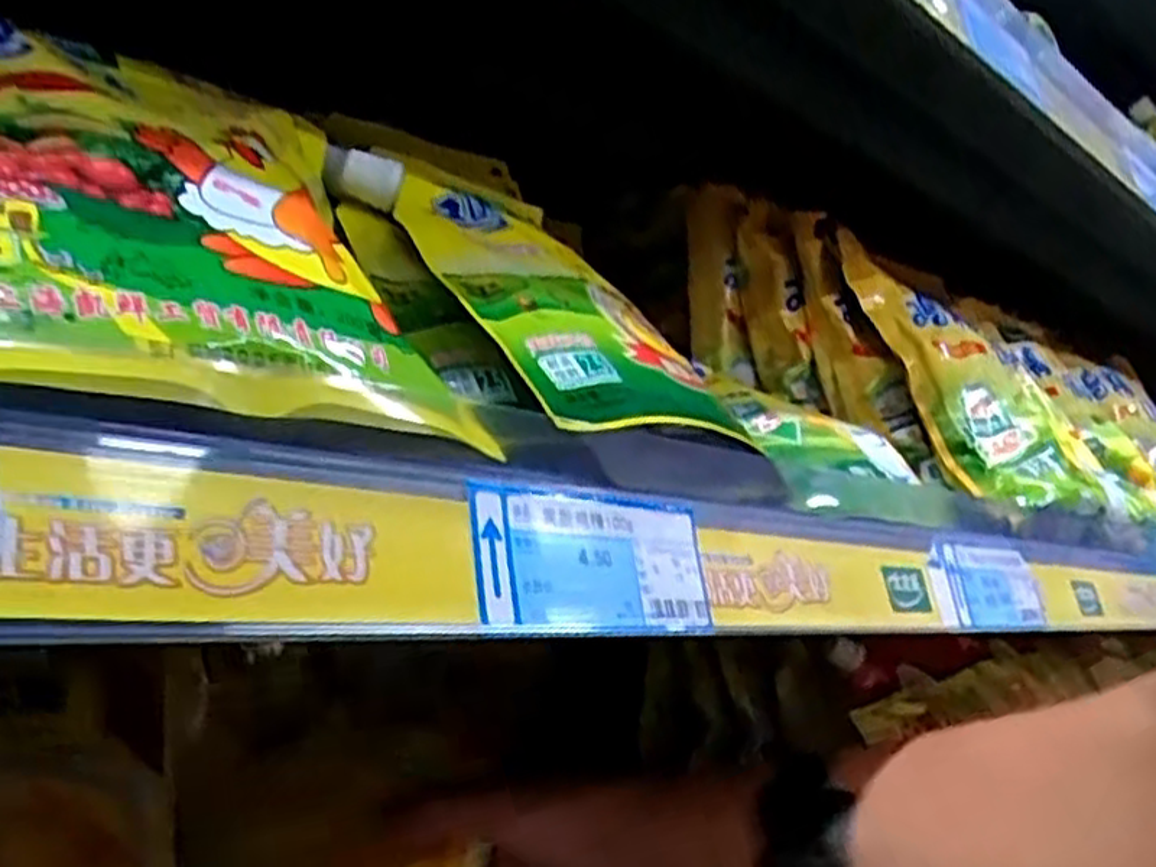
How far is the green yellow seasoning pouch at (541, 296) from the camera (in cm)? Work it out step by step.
Endpoints: (328, 148), (756, 448)
True size ≈ 18.7 cm
Size in pixels = √((756 - 328)² + (448 - 148)²) = 523 px
Focal length ≈ 950 px
Distance from the camera = focal length · true size / size in pixels = 950 · 18.7 / 523 = 34.0 cm
